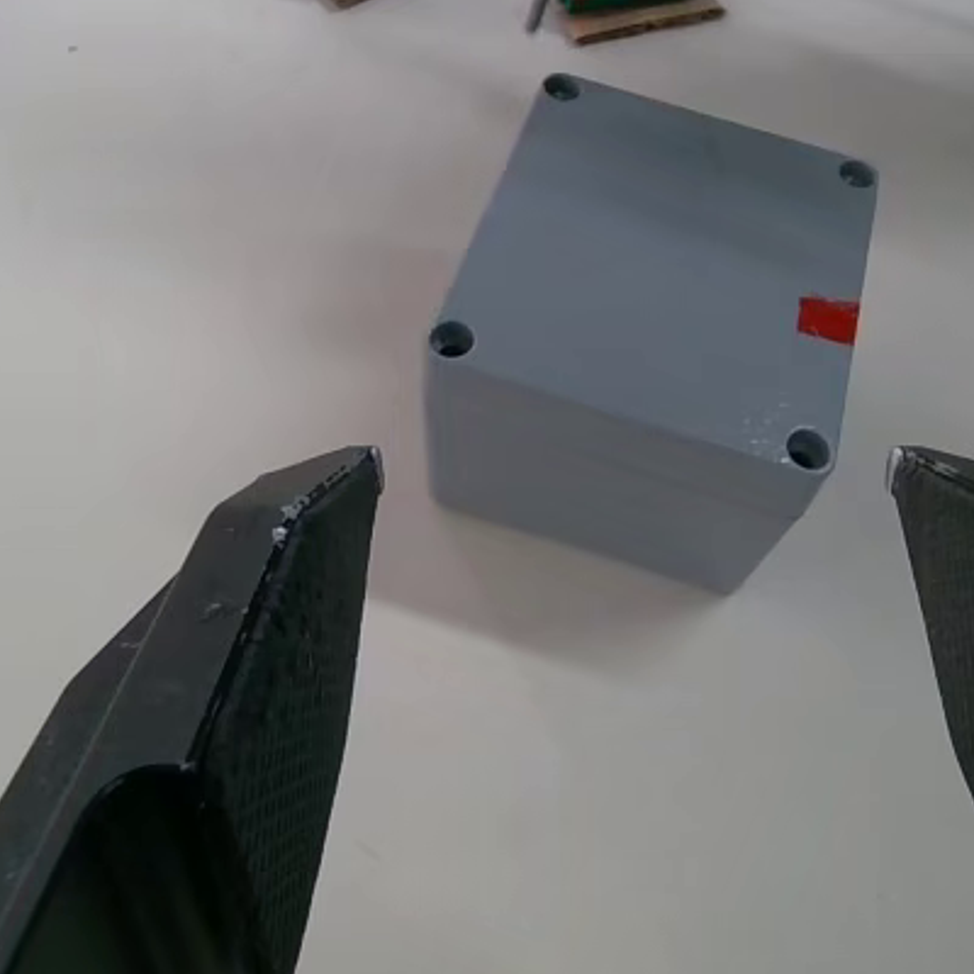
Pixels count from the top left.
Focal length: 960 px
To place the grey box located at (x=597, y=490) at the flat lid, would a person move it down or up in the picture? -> up
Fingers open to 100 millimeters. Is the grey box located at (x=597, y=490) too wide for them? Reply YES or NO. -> NO.
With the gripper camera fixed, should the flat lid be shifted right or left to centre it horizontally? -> left
